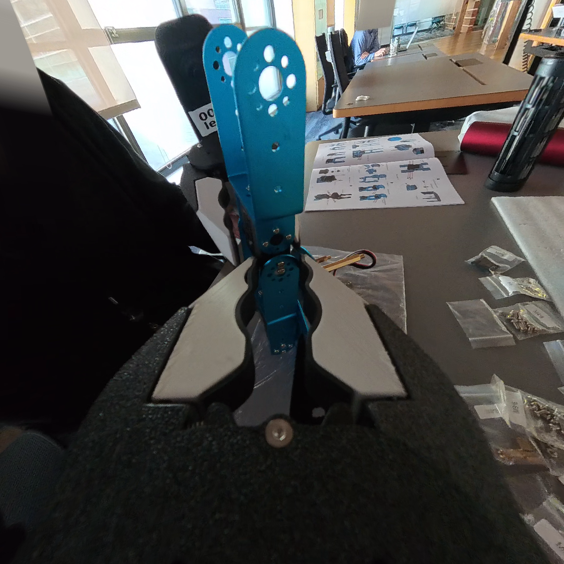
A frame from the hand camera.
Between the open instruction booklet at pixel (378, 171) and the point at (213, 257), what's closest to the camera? The point at (213, 257)
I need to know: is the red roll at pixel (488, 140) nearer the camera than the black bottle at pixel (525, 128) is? No
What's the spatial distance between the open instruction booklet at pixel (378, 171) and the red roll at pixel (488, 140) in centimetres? Approx. 22.7 centimeters
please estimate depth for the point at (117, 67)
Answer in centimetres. Approx. 160.2 centimeters
